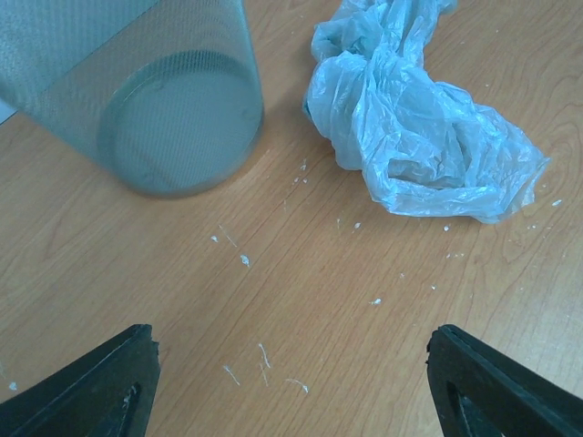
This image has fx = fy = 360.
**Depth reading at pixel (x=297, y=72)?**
The depth is 17.2 inches.

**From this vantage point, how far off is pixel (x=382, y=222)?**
The camera is 13.1 inches from pixel (x=382, y=222).

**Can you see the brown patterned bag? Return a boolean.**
False

